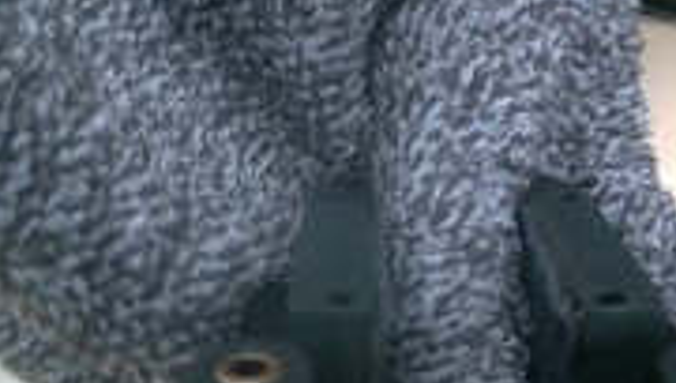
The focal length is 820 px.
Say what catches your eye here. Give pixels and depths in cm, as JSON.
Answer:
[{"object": "cloth", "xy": [321, 24], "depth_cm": 8.3}]

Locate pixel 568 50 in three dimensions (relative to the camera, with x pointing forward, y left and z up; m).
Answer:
(0.091, -0.026, 0.016)

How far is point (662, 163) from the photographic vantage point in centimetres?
13.2

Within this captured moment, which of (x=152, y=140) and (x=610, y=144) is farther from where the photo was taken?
(x=610, y=144)

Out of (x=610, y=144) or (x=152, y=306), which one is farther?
(x=610, y=144)

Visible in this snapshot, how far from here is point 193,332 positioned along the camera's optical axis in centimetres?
7.5

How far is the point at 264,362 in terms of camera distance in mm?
65

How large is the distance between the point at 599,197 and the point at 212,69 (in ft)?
0.156

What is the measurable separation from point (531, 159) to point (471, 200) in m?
0.010

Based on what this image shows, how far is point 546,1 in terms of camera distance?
90 millimetres

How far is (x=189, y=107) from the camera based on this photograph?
0.256 ft

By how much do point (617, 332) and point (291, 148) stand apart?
0.123 ft

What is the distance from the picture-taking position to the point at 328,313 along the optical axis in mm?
67

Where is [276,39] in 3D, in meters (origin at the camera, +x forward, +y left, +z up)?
(0.082, 0.006, 0.015)

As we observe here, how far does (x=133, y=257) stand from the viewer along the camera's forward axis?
0.073m

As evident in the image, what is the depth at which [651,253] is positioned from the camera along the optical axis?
94 mm
